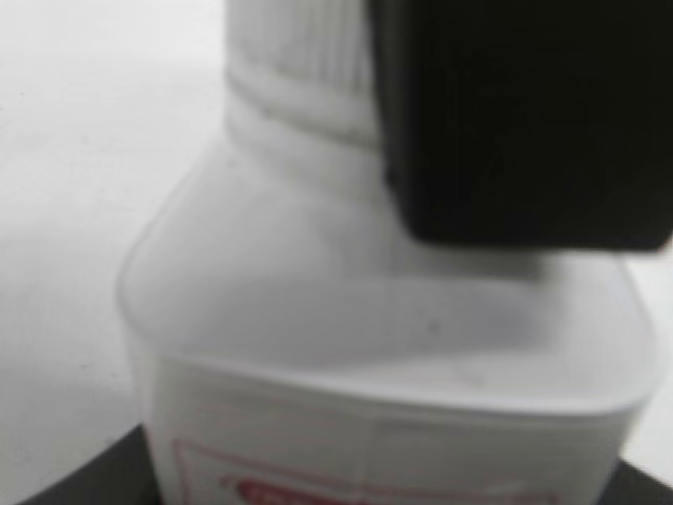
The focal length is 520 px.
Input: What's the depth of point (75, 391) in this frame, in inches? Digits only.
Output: 5.7
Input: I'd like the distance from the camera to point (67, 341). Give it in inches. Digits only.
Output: 6.2
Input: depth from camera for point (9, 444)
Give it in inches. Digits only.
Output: 5.2
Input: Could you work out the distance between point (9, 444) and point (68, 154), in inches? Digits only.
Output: 5.7
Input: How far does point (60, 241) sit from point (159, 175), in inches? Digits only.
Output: 2.1
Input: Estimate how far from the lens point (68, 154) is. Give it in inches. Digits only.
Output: 9.4
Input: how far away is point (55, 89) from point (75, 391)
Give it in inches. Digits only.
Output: 8.1
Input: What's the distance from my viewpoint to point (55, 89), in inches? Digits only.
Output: 11.3
